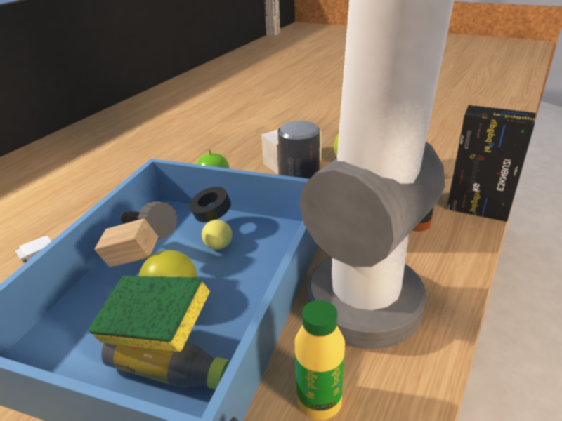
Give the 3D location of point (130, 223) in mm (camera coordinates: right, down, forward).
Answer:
(-186, 16, 571)

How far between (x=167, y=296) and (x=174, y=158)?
51.2cm

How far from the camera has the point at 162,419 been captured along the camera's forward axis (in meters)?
0.372

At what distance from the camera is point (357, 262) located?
17.90 inches

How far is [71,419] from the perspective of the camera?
0.434 m

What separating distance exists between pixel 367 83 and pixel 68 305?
0.457 m

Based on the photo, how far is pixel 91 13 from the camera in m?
1.066

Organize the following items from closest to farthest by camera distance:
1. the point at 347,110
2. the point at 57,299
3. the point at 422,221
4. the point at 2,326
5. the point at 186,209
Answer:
the point at 347,110
the point at 2,326
the point at 57,299
the point at 422,221
the point at 186,209

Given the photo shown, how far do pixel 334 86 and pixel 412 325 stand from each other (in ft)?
2.802

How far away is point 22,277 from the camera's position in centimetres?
53.2

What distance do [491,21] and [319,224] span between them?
4.731ft

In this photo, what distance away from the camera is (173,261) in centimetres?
54.1

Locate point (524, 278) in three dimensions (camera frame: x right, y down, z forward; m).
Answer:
(0.877, 0.247, 1.665)

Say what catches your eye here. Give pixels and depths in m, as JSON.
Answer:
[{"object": "plug", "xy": [32, 248], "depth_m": 0.677}, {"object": "bottle", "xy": [319, 361], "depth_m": 0.397}, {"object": "box", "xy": [489, 161], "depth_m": 0.660}, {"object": "ball", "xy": [216, 234], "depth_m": 0.640}]

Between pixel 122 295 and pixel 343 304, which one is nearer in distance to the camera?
pixel 122 295

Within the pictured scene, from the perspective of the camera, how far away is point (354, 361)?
0.500 meters

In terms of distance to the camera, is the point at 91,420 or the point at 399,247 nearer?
the point at 91,420

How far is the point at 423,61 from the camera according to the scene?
359 millimetres
